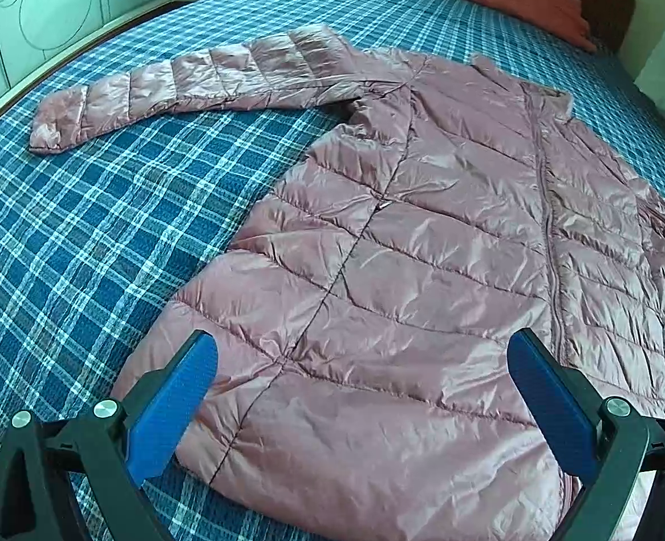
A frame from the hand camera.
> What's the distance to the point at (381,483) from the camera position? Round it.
16 cm or so.
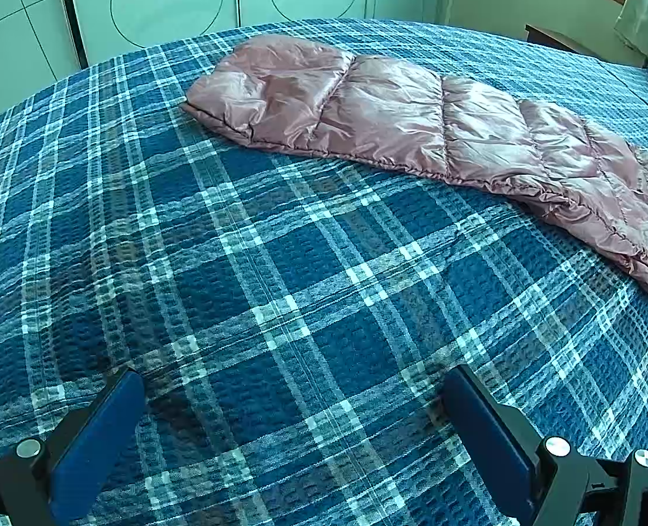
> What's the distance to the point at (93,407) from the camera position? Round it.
8 cm or so.
